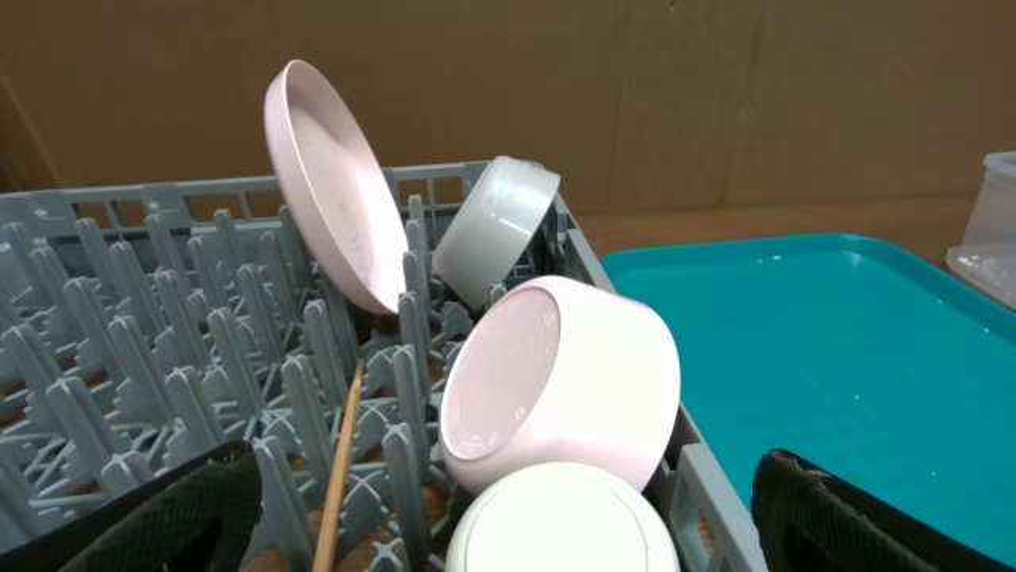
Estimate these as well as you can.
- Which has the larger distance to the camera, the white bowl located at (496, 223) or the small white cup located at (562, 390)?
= white bowl
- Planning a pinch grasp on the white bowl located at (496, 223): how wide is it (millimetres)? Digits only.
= 48
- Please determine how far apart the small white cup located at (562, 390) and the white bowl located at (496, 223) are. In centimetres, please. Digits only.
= 16.5
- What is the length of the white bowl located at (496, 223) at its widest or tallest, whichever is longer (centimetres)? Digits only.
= 10.0
